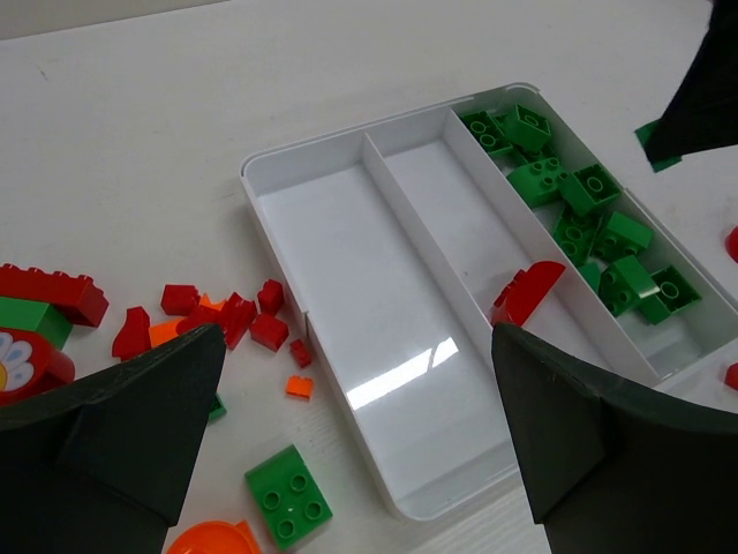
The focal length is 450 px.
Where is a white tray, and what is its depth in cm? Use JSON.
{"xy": [396, 230], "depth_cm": 35.3}
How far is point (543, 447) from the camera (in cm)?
10.6
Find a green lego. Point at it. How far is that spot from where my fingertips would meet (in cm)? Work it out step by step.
Where the fingertips would meet: at (354, 332), depth ≈ 14.9 cm
Green lego: at (288, 496), depth ≈ 24.2 cm
Ahead = object depth − fingertip depth = 24.2 − 14.9 = 9.3 cm
Right of the fingertips ≈ -3.9 cm
Down from the fingertips ≈ 9.9 cm
Total distance = √(ahead² + right² + down²) = √(9.3² + (-3.9)² + 9.9²) = 14.1 cm
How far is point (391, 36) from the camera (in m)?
0.494
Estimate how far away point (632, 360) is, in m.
0.293
